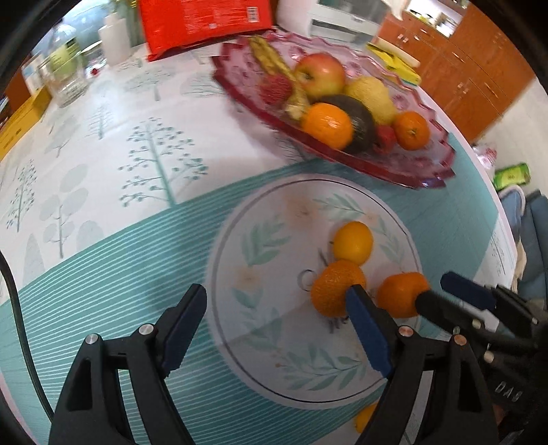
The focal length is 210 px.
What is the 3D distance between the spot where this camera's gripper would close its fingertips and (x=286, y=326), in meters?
0.035

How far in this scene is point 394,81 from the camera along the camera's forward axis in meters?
0.212

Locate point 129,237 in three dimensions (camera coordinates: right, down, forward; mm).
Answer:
(-115, 4, 141)

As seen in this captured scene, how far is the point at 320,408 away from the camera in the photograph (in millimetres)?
119

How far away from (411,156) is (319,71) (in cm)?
13.7

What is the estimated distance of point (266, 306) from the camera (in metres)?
0.143

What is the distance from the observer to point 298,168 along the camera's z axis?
189 millimetres

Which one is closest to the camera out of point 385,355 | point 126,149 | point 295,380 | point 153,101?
point 385,355

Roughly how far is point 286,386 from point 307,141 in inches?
6.46

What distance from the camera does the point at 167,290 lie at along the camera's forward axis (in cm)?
13.4

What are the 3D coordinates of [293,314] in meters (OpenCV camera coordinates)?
(0.015, 0.059, 0.144)

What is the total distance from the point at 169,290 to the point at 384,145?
0.762 feet

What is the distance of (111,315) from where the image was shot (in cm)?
11.7

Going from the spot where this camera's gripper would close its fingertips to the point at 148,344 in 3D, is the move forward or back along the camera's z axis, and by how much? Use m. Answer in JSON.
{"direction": "back", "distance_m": 0.069}

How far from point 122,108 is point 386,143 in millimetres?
319

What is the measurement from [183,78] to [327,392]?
1.285ft

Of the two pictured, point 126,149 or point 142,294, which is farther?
point 126,149

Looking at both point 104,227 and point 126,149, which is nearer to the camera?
point 104,227

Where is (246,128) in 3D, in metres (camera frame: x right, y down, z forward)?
(-0.027, -0.107, 0.197)

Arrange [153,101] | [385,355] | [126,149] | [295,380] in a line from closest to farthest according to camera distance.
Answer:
[385,355] → [295,380] → [126,149] → [153,101]

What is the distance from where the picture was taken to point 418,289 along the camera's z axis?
124 millimetres

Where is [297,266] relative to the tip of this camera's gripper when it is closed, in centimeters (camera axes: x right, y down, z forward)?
(1.9, -0.9, 2.6)

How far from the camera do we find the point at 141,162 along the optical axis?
0.164 meters

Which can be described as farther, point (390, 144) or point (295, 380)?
point (390, 144)

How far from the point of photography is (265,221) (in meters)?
0.165

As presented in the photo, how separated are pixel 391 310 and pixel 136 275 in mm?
192

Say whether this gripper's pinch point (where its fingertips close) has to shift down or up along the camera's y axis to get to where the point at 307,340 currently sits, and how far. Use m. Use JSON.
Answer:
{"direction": "down", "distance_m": 0.045}
